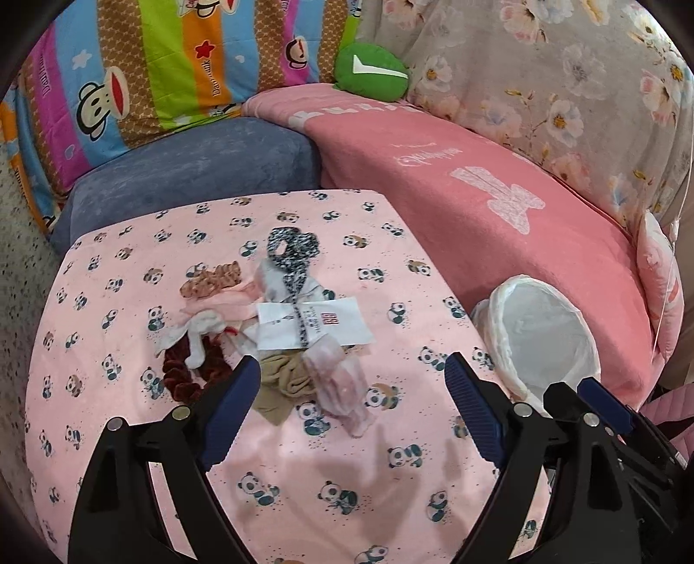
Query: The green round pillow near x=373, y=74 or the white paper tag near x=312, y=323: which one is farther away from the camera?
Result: The green round pillow
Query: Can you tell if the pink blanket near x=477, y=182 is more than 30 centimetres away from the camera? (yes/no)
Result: Yes
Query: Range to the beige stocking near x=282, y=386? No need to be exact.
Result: About 20 centimetres
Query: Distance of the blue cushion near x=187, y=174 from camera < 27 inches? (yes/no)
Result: Yes
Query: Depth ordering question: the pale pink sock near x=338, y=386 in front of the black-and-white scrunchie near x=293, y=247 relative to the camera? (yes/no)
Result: Yes
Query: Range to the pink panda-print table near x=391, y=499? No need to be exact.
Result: About 18 centimetres
